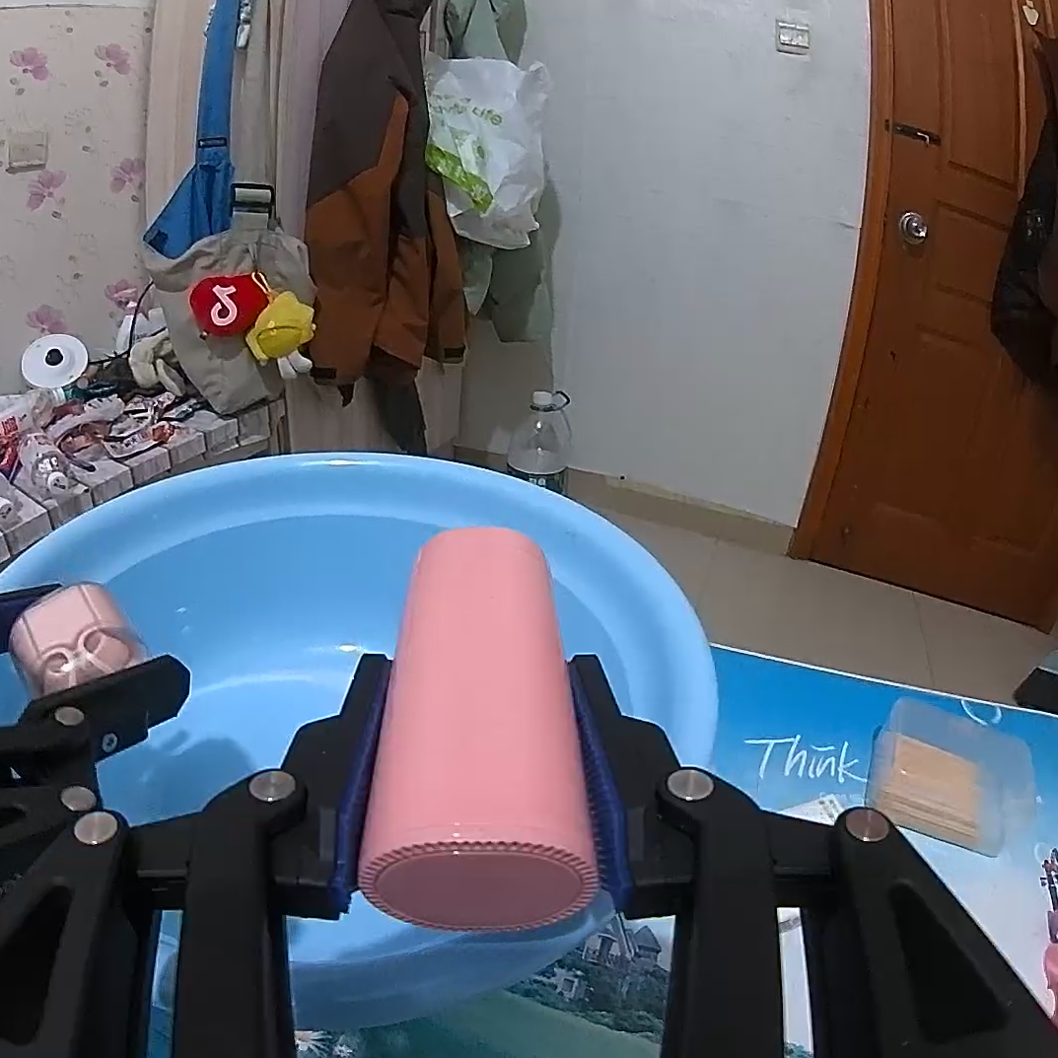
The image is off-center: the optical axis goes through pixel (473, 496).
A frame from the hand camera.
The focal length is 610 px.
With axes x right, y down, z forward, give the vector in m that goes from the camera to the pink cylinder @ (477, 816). [0.000, 0.039, 0.071]
